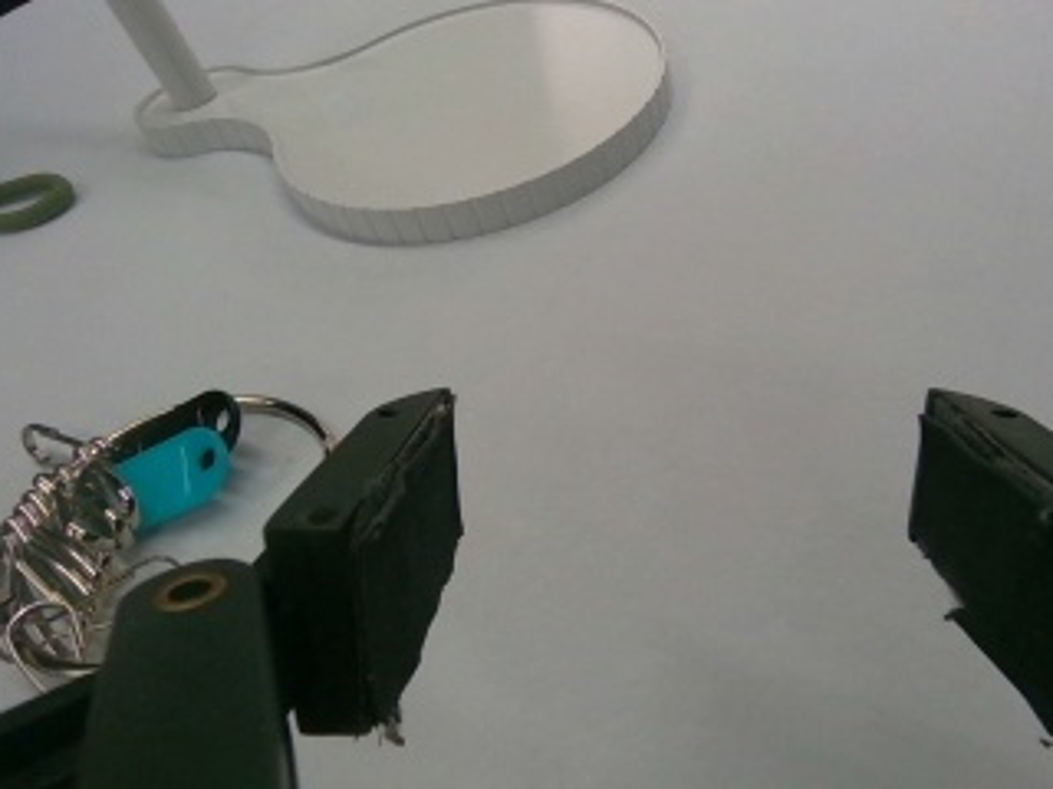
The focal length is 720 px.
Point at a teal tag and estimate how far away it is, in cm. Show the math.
Location: (172, 475)
Edges: (136, 497), (230, 450)
Size in the image = √((230 - 136)² + (497 - 450)²) = 105 px
True size ≈ 2.9 cm
Distance = focal length · true size / size in the image = 720 · 2.9 / 105 = 19.9 cm
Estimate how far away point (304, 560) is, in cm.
6.4
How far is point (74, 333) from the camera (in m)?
0.259
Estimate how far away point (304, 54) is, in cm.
38.2
